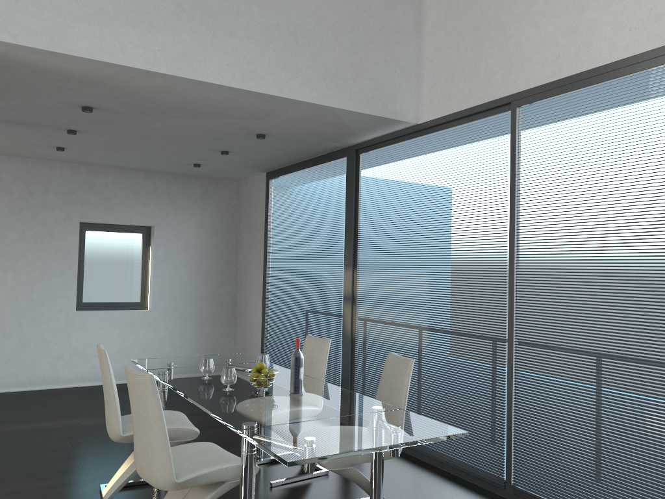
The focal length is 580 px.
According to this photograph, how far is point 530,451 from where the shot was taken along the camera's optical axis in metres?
3.66

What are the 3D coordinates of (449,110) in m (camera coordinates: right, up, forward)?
(0.90, 1.07, 4.44)

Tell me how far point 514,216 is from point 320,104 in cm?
161

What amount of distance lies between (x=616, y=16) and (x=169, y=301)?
19.8 feet

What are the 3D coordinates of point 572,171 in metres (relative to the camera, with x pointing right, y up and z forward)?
(1.45, 0.47, 3.49)

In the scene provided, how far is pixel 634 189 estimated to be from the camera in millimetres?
3147

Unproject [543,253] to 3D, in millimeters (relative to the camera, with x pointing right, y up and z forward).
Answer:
(1332, -27, 3641)

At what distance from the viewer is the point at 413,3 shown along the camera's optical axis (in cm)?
475

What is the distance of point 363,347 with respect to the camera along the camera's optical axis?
17.5 feet

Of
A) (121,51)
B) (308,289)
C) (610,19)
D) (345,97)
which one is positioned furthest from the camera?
(308,289)

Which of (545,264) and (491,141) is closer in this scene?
(545,264)

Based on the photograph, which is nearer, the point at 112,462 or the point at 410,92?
the point at 112,462

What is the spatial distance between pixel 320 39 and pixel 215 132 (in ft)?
4.78

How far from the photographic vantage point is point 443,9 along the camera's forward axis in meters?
4.55

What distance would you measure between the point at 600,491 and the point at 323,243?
3.49 metres

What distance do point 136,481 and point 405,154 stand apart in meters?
3.24

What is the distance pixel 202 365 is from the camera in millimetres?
3779

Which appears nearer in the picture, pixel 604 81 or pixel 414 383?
pixel 604 81

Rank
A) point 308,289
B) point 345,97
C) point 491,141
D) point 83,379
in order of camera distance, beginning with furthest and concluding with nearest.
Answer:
point 83,379 > point 308,289 > point 345,97 > point 491,141

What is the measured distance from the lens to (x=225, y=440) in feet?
16.2

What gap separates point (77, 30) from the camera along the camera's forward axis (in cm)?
341

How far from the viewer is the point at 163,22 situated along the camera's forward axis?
3.68m

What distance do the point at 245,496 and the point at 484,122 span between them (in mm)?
2949
